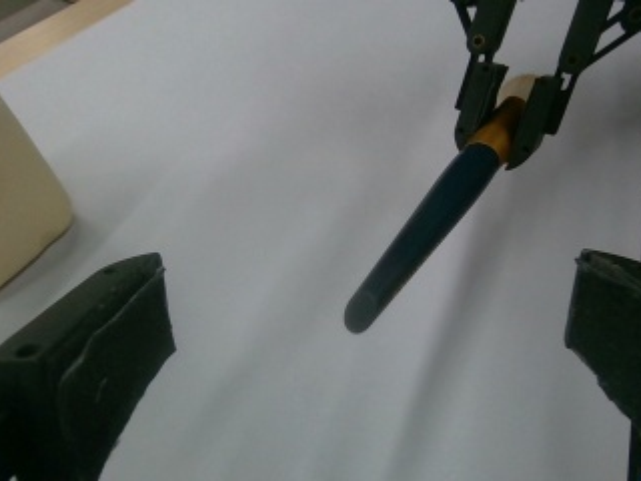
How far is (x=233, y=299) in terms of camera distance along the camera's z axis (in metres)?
0.232

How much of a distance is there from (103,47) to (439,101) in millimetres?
308

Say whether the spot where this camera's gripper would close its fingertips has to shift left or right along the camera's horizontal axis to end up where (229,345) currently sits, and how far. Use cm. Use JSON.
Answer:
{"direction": "left", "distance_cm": 5.6}

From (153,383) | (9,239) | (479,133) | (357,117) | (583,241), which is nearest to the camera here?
(479,133)

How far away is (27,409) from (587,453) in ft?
0.680

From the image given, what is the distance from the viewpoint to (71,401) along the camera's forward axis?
0.202 feet

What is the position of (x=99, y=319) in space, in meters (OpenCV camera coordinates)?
(-0.035, 0.013, 0.070)

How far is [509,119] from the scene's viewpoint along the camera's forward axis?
184 millimetres

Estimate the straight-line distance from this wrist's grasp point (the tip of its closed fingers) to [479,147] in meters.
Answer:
0.090

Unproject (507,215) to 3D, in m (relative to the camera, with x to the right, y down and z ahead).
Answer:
(0.115, -0.015, 0.264)

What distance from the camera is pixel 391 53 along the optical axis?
1.255 ft

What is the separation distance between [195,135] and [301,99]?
0.286 ft

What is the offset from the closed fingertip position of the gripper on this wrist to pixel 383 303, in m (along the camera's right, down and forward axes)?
(0.006, 0.010, 0.004)

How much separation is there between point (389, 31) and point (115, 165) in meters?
0.275

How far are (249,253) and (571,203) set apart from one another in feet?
0.661

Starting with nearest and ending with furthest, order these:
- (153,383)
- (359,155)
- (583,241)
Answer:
(153,383) < (583,241) < (359,155)

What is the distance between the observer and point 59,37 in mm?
449

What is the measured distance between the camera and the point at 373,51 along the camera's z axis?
1.263 feet

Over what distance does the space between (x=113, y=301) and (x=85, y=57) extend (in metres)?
0.402

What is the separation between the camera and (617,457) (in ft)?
0.590

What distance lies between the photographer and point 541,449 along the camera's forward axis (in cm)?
18.3

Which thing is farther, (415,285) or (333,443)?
(415,285)

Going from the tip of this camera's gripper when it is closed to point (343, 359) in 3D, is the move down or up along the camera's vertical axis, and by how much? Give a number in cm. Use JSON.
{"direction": "down", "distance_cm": 5.0}

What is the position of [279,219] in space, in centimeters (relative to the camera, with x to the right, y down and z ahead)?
(-2.5, -1.3, 26.6)

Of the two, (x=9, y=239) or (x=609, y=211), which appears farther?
(x=609, y=211)

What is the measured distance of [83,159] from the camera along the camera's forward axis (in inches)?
11.98

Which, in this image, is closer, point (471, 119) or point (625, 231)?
point (471, 119)
